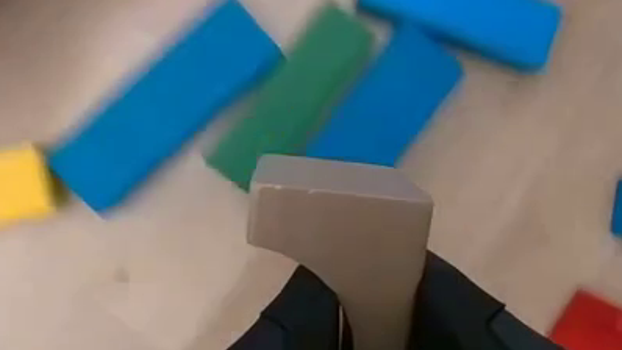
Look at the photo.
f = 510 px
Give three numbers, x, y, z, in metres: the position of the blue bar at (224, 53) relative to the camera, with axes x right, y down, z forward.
-0.031, -0.051, 0.184
